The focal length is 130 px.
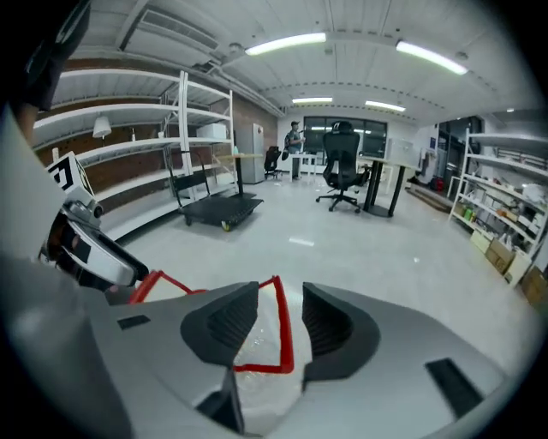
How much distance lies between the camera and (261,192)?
257.8 cm

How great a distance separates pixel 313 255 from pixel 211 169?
273.5cm

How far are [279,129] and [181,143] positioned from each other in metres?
5.24

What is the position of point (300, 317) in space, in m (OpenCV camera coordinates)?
(0.108, 0.464, 0.517)

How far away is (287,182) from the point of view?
3562 millimetres

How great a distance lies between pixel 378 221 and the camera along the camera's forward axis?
1.39 metres

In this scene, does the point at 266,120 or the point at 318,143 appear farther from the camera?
the point at 318,143

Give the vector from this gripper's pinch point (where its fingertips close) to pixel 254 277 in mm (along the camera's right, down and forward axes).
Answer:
(-132, 302, 638)

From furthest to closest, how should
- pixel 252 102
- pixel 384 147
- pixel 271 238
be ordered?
pixel 384 147
pixel 252 102
pixel 271 238

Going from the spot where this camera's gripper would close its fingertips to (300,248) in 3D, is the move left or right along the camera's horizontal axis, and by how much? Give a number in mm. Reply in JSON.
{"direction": "right", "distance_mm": 188}

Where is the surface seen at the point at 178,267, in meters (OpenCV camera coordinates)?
(-0.718, 0.349, 0.765)

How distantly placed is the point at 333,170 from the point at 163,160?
2594 millimetres

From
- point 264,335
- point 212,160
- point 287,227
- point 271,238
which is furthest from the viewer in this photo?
point 212,160

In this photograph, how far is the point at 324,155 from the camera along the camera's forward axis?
5247 mm

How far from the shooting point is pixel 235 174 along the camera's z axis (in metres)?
2.46

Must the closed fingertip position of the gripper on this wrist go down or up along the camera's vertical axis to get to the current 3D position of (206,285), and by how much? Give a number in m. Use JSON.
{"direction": "down", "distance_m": 0.344}

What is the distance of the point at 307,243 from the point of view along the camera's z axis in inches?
41.55

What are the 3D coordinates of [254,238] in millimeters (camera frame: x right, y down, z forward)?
(-200, 168, 1117)

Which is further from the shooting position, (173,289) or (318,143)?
(318,143)

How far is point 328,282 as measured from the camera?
2.270 feet

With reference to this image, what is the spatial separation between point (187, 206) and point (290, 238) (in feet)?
4.24

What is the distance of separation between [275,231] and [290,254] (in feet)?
1.17

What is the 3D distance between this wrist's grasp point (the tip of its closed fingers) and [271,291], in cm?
64.6

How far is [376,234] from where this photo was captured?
1134mm

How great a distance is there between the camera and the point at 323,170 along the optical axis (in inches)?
211.48

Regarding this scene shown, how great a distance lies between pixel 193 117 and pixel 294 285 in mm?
2630
